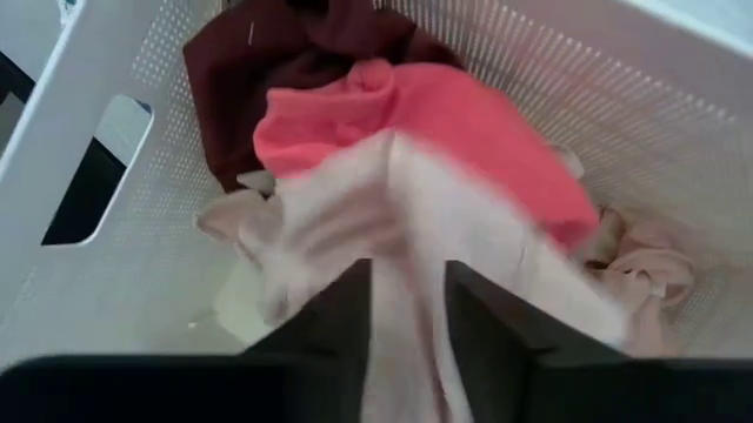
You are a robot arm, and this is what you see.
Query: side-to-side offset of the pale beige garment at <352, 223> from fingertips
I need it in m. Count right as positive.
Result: -0.019
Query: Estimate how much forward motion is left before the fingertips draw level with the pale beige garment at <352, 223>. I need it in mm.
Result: 34
